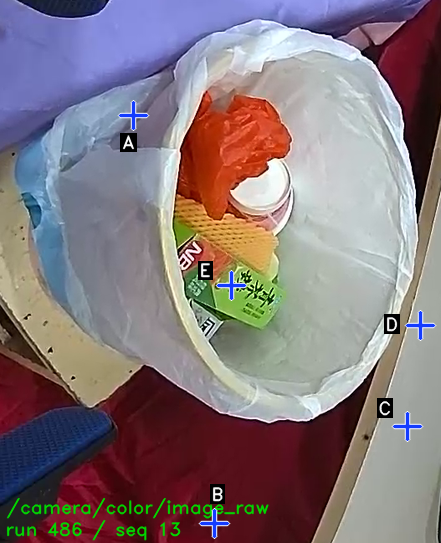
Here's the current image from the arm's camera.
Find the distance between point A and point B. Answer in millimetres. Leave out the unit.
444
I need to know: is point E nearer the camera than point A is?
no
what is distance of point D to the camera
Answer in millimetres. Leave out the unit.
404
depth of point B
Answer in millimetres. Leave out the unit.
531
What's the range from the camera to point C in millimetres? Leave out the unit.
396
